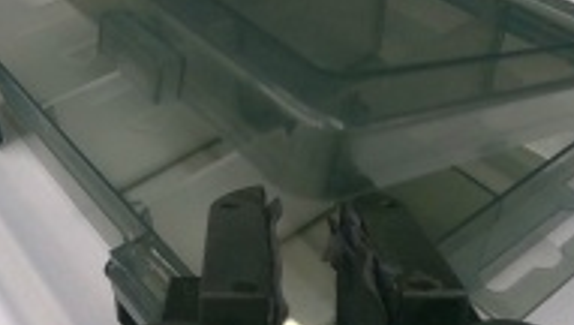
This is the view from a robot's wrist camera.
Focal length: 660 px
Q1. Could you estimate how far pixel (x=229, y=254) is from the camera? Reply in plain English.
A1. Along the camera's viewing axis, pixel (x=229, y=254) is 0.083 m out.

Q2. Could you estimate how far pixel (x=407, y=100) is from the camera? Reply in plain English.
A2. Along the camera's viewing axis, pixel (x=407, y=100) is 0.101 m out.

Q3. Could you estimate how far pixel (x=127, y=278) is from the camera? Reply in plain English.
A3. Along the camera's viewing axis, pixel (x=127, y=278) is 0.132 m out.

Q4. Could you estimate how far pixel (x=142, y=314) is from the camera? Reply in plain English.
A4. Along the camera's viewing axis, pixel (x=142, y=314) is 0.128 m out.

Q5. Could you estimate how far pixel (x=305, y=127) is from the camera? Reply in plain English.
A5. Along the camera's viewing axis, pixel (x=305, y=127) is 0.092 m out.

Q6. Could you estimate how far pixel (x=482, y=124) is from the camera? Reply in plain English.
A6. Along the camera's viewing axis, pixel (x=482, y=124) is 0.115 m out.

